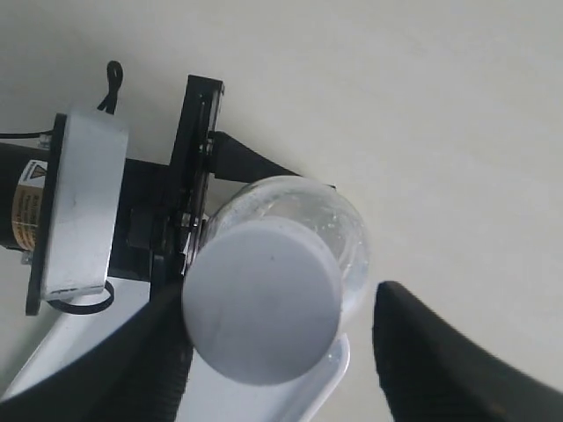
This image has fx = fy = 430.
- Measure the gap from the fingertips to the white bottle cap at (x=265, y=303).
1) 2 cm
2) 3 cm
- 1) 2 cm
